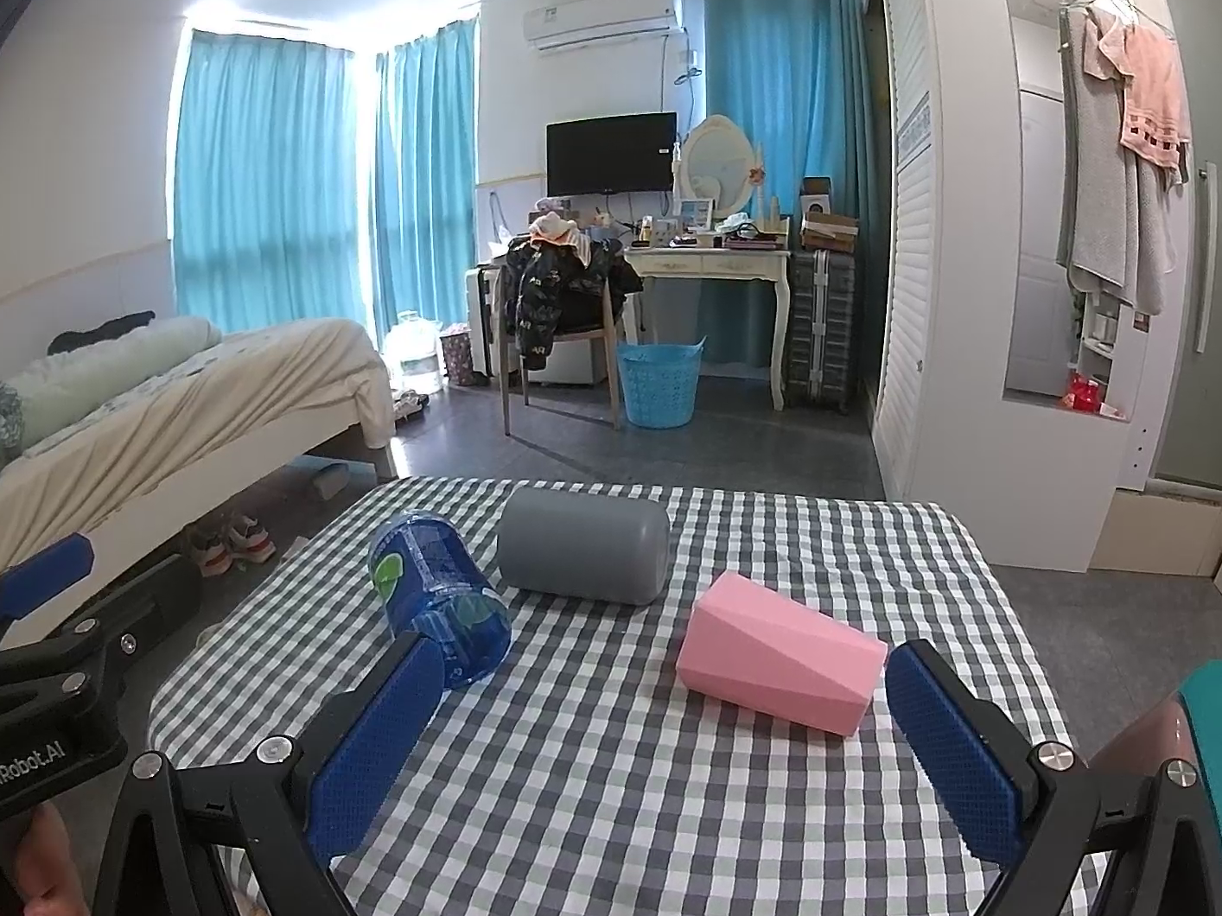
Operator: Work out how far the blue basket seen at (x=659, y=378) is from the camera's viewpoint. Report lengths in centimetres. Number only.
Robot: 203.6
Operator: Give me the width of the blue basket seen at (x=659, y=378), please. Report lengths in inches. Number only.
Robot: 11.6
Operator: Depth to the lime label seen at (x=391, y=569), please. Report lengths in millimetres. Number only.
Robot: 285
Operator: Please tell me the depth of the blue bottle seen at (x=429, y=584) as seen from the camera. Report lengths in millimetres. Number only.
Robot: 257
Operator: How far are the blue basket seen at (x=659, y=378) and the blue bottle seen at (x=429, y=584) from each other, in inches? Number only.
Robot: 72.5
